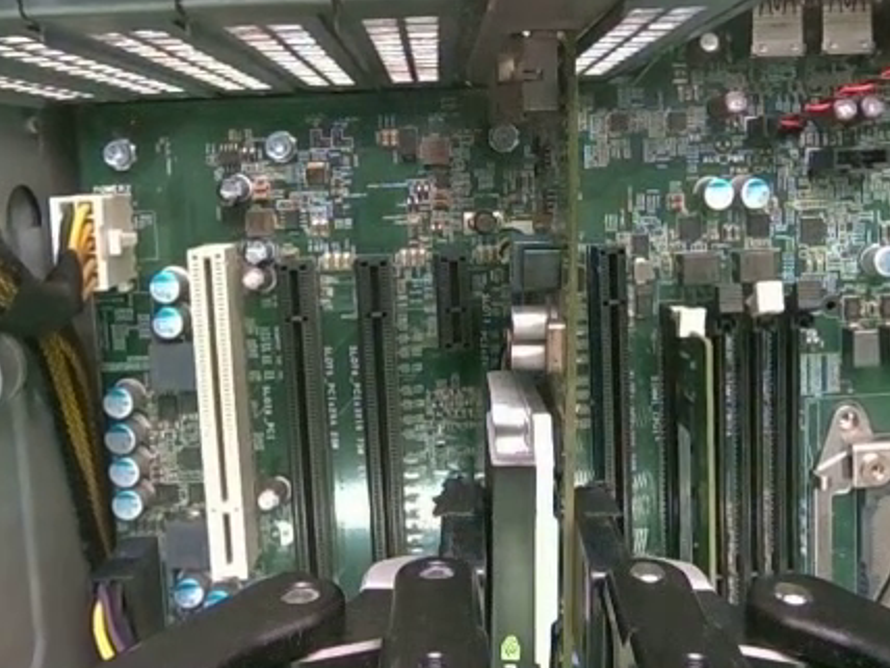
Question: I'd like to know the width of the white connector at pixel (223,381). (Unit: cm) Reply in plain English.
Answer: Width-wise, the white connector at pixel (223,381) comes in at 1.3 cm.

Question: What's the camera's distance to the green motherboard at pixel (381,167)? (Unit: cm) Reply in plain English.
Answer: The distance between the lens and the green motherboard at pixel (381,167) is 21.7 cm.

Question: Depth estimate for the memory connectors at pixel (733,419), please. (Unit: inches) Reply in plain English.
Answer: The distance between the lens and the memory connectors at pixel (733,419) is 8.9 in.

